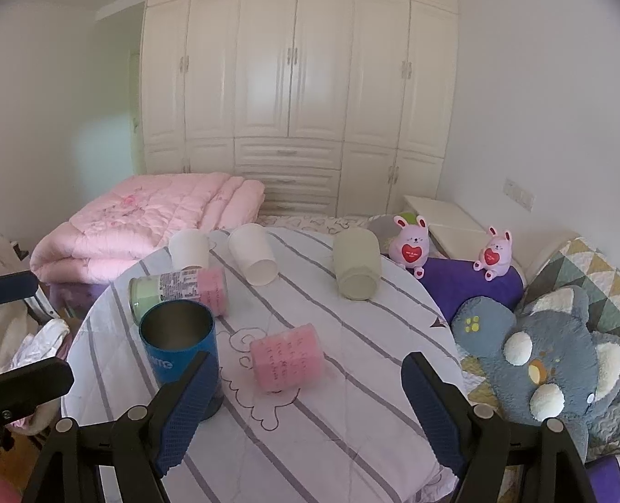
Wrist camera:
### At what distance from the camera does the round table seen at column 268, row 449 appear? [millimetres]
207

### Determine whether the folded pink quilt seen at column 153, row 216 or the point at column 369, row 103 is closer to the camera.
folded pink quilt seen at column 153, row 216

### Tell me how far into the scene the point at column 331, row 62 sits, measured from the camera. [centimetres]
163.6

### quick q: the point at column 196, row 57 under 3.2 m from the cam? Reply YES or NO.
YES.

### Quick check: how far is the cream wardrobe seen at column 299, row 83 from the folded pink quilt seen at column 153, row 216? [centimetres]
135.1

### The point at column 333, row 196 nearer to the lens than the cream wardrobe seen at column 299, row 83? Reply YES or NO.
NO.

